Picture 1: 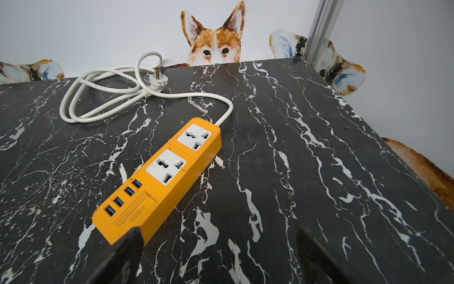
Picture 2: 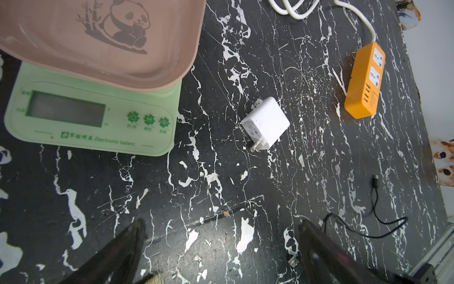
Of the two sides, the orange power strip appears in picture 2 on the right.
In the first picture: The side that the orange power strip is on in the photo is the left.
